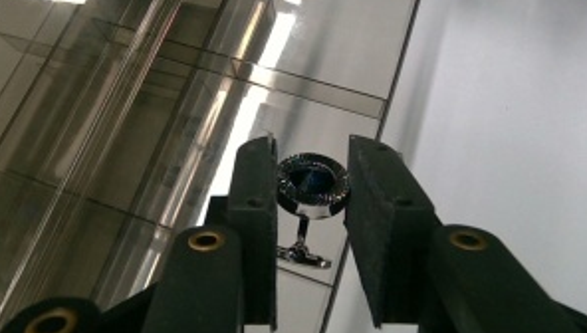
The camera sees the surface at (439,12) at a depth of 269 millimeters.
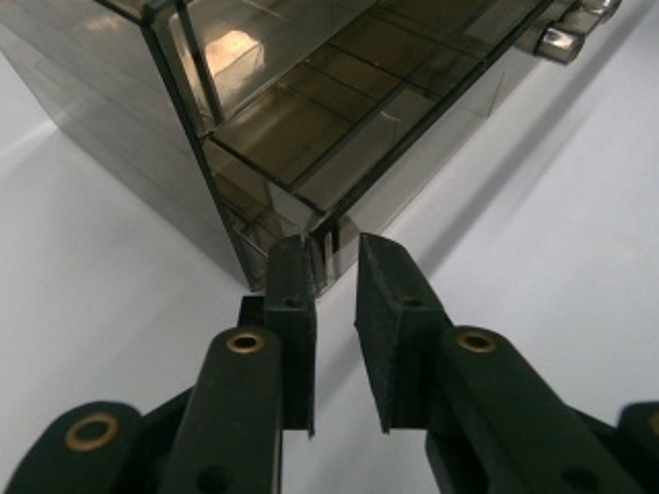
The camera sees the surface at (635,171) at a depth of 180 millimeters.
